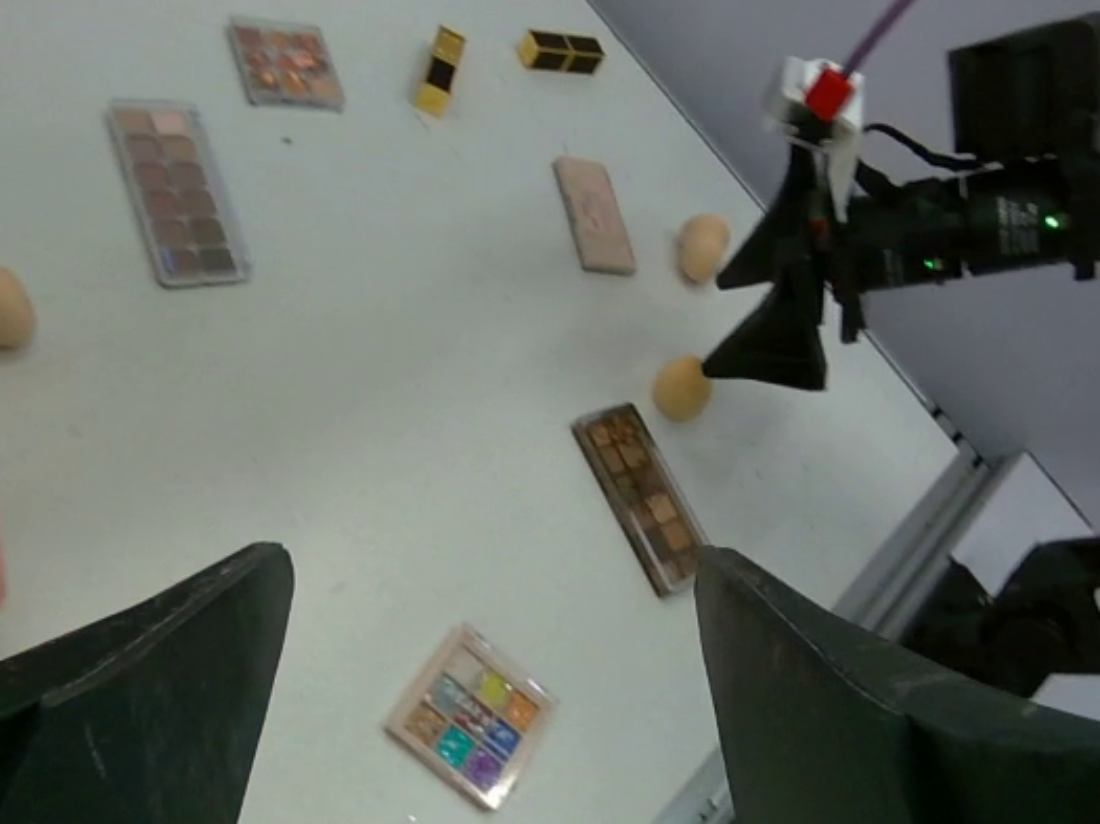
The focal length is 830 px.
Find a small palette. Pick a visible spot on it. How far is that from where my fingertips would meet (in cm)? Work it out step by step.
Where the fingertips would meet: pixel (488, 564), depth ≈ 14.9 cm
Small palette: pixel (286, 61), depth ≈ 57.3 cm
Forward = object depth − fingertip depth = 57.3 − 14.9 = 42.4 cm
Right of the fingertips ≈ -15.8 cm
Down from the fingertips ≈ -30.4 cm
Straight-line distance = √(forward² + right² + down²) = √(42.4² + (-15.8)² + (-30.4)²) = 54.5 cm
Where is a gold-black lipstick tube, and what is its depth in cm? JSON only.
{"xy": [441, 70], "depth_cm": 61.4}
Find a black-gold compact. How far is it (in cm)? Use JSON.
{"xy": [560, 49], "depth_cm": 69.5}
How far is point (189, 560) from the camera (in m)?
0.41
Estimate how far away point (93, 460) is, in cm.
40.9
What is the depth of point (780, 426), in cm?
64.5
